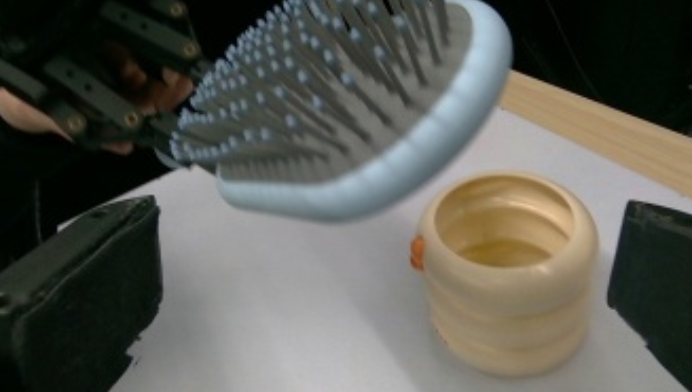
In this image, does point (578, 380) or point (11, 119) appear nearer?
point (11, 119)

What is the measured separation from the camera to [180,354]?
37.2 cm

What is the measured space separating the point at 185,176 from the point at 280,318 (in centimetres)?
26.9

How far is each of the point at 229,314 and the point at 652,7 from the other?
4.311 ft

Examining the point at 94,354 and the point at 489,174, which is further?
the point at 489,174

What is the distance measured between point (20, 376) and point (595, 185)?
433 millimetres

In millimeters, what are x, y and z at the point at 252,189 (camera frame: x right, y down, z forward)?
(-26, -2, 130)

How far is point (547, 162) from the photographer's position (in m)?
0.439

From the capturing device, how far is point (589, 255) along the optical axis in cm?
24.4

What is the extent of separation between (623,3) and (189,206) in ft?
4.158

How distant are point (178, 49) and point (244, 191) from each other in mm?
107

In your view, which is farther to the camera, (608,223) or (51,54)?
(608,223)

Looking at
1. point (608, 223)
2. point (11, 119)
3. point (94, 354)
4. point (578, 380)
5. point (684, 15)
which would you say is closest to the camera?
point (94, 354)

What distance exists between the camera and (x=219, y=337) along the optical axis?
376 millimetres

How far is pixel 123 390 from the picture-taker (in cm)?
35.9

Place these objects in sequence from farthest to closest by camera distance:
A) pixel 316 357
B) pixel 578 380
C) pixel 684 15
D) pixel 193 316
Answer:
pixel 684 15 → pixel 193 316 → pixel 316 357 → pixel 578 380

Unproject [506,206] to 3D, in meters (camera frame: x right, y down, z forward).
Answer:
(0.107, 0.007, 0.310)

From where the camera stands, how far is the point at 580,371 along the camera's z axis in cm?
29.3

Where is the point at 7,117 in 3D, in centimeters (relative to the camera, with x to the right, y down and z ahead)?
(-18.7, -4.3, 24.7)

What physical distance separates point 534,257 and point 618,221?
11.3 cm

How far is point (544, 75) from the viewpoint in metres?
1.421

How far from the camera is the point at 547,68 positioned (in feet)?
4.669

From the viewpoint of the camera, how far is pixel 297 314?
0.375 m
